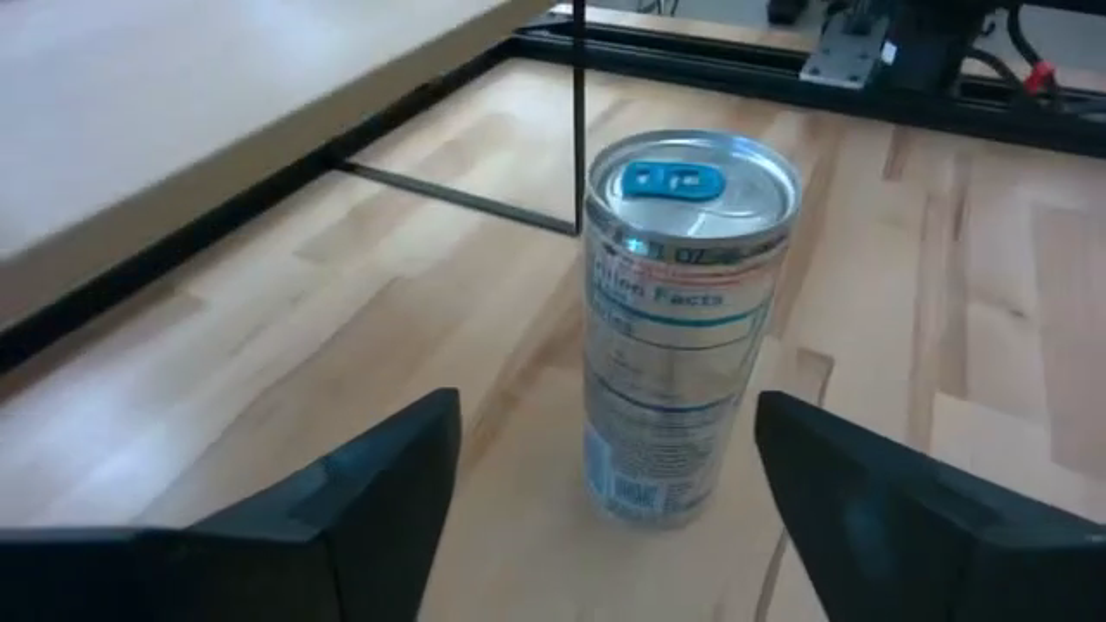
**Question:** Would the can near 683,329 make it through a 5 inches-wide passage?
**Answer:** yep

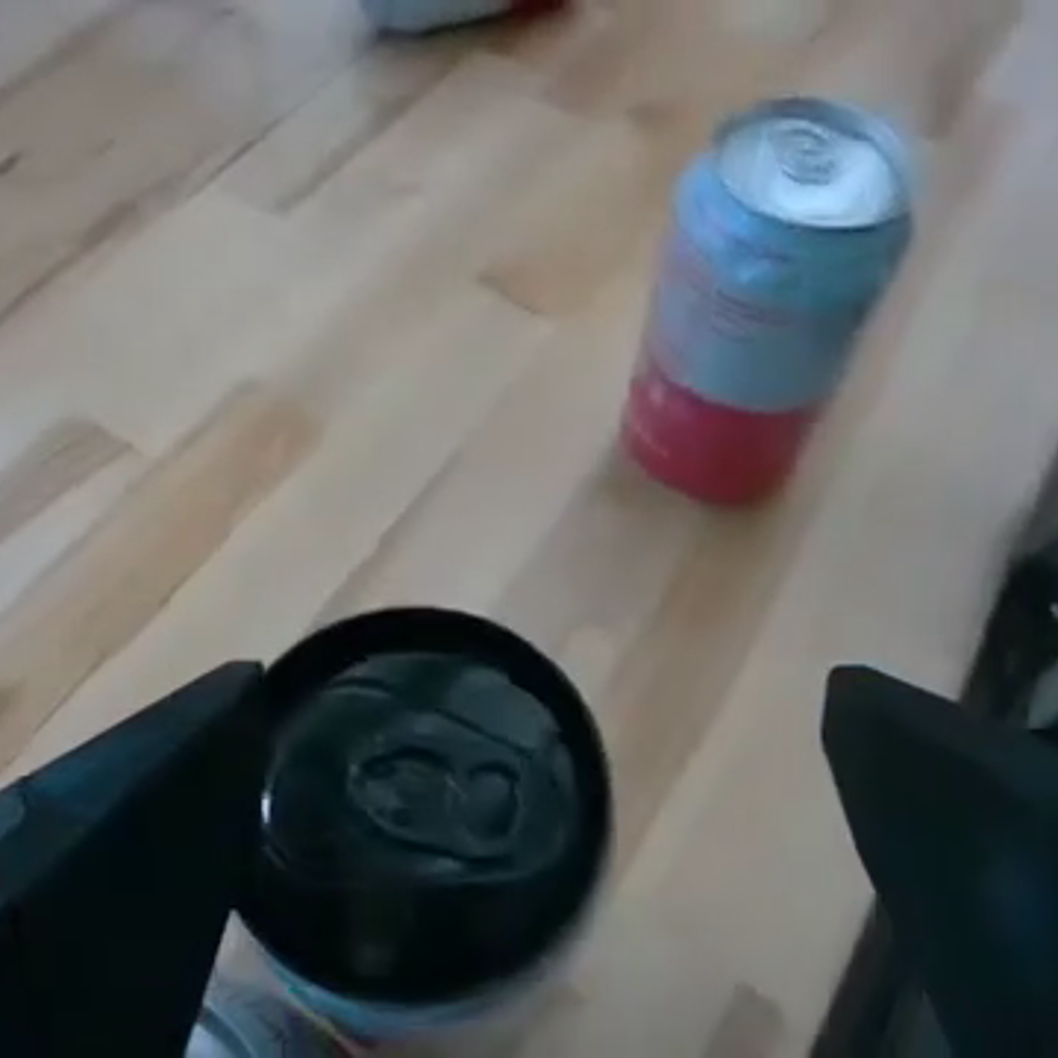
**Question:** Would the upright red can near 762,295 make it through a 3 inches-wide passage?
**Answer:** yep

